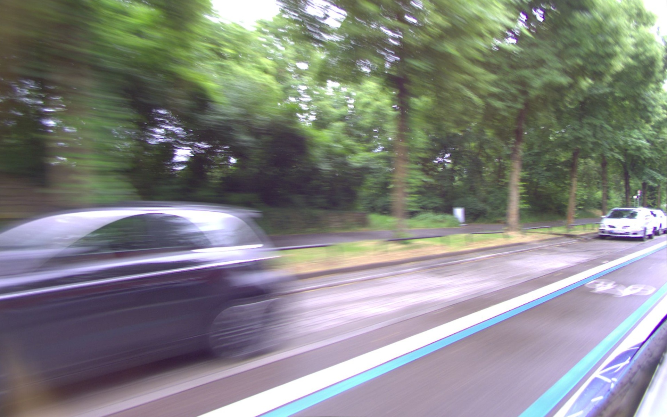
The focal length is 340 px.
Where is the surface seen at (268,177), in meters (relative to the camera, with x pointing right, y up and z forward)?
(-2.35, 1.03, 13.42)

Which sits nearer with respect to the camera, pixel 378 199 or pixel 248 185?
pixel 248 185

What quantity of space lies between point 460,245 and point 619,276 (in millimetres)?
3962

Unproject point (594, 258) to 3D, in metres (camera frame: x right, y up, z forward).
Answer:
(7.89, -1.53, 10.24)

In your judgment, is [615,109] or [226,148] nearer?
[226,148]

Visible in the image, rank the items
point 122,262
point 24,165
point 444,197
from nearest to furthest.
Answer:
point 122,262 → point 24,165 → point 444,197

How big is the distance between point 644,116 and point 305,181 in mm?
17393

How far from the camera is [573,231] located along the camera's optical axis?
58.6ft

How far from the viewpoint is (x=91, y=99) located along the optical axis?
5208mm

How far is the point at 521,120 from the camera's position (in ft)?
50.6

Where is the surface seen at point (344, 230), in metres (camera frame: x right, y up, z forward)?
(0.64, -1.10, 14.86)

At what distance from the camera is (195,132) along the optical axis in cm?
1250

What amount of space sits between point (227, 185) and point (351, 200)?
19.5 ft

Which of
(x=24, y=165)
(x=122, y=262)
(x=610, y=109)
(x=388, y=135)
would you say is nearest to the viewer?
(x=122, y=262)

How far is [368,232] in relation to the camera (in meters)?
14.5

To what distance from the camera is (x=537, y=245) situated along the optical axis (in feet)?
41.7

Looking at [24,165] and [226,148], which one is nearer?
[24,165]

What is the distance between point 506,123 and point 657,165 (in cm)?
2942

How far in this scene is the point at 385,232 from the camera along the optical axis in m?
14.7

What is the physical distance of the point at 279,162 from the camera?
1338cm

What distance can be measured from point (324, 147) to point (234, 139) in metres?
4.67

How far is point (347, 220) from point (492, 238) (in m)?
6.01

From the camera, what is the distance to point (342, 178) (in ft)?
54.3
